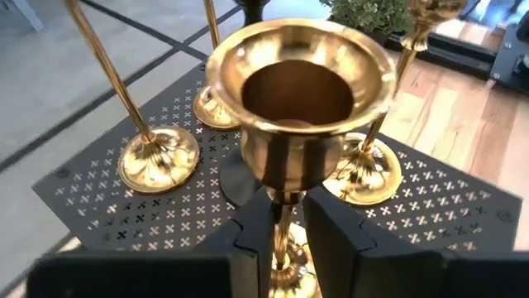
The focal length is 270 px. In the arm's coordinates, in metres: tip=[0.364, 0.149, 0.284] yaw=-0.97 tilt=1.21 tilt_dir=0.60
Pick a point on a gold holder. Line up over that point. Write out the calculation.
Gold holder: pixel (298, 91)
Going straight down, the gripper lands at: (283, 284)
Error right in the picture: about 0.000 m
Error up in the picture: about 0.009 m
Picture right, in the arm's axes = (cos(yaw), sin(yaw)) = (cos(-0.97), sin(-0.97)) = (0.565, -0.825)
Picture up, in the arm's axes = (-sin(yaw), cos(yaw)) = (0.825, 0.565)
Move = error right * picture right + error up * picture up = 0.000 * (0.565, -0.825) + 0.009 * (0.825, 0.565) = (0.007, 0.005) m
Goal = tip + move = (0.364, 0.149) + (0.007, 0.005) = (0.371, 0.154) m
Length of the move = sqrt(0.007^2 + 0.005^2) = 0.009 m
Lined up before moving (within 0.02 m)? 0.009 < 0.02, so yes
